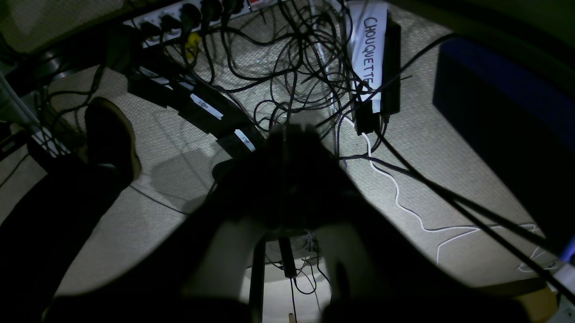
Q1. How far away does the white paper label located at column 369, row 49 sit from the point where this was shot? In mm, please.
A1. 565

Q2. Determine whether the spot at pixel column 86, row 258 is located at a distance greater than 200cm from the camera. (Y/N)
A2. N

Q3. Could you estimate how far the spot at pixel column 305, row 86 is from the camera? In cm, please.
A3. 67.1

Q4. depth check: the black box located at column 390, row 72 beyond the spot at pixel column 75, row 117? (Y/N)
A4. N

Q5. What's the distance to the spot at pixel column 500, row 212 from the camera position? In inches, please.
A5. 41.5

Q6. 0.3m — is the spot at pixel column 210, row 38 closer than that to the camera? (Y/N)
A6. N

